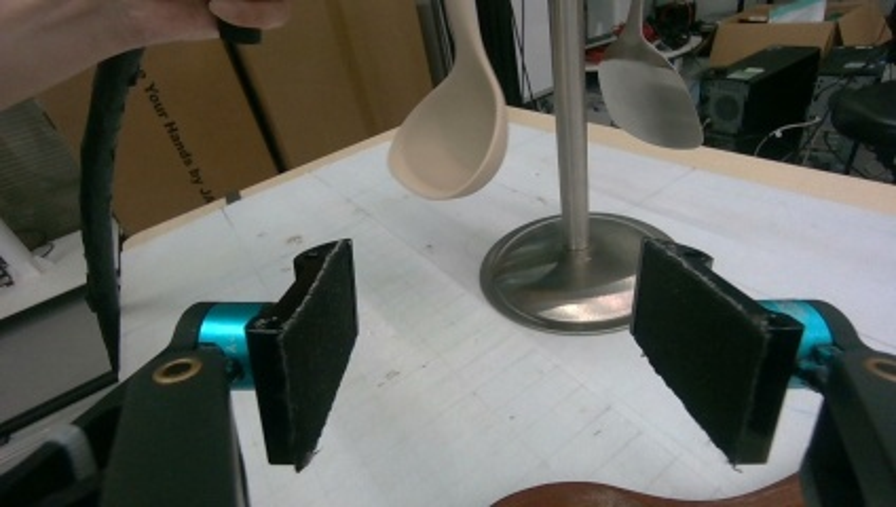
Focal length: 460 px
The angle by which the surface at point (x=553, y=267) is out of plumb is 83 degrees.
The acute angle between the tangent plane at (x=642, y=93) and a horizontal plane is 72 degrees.
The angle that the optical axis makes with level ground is 33 degrees.
